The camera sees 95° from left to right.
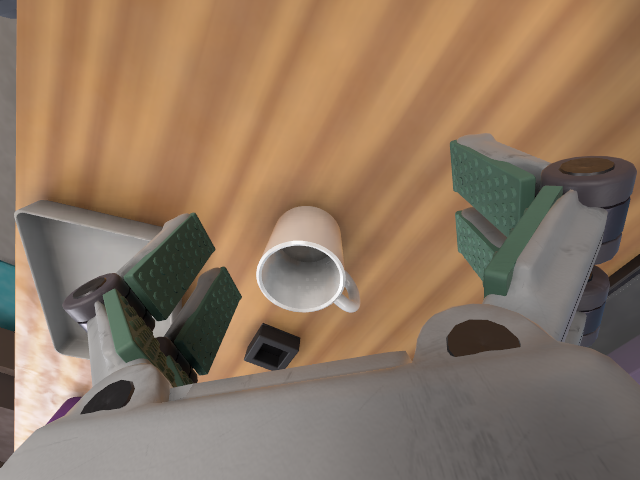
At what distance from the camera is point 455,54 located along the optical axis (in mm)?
213

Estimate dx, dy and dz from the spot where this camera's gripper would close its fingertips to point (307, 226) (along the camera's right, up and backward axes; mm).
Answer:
(-14, 8, -105)

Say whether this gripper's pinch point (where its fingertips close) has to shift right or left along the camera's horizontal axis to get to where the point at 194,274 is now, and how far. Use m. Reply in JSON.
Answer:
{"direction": "left", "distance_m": 0.054}

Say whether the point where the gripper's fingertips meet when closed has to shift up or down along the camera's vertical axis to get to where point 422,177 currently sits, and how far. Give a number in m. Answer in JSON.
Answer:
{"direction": "up", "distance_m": 0.053}

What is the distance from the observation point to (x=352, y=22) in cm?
20.6

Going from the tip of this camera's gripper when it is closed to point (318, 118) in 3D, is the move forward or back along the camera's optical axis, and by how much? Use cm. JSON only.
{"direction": "forward", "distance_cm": 10.9}

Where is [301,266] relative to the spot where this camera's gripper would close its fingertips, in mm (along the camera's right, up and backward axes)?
(-23, -29, -165)

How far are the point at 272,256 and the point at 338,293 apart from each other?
72mm

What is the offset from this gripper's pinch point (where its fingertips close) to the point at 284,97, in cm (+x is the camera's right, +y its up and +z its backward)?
(-3.2, 11.0, -10.2)

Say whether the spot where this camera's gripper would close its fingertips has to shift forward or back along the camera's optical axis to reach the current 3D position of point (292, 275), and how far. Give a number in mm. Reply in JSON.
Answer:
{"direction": "forward", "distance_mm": 150}

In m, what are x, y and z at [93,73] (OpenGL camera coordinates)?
(-0.176, 0.129, -0.227)

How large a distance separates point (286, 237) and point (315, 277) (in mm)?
72

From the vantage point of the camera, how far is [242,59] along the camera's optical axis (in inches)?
8.63

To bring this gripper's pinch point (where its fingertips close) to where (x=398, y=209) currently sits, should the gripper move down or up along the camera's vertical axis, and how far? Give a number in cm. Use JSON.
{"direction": "up", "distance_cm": 2.6}

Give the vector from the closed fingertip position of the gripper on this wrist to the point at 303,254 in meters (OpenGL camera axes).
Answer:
(-0.021, -0.017, -0.168)

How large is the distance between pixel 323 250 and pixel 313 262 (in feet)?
0.288

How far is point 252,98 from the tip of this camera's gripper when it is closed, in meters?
0.161

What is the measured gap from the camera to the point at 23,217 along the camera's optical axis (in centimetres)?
26.8

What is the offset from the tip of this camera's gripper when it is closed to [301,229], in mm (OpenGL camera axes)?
(-18, 5, -99)

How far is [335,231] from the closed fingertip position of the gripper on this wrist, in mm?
127
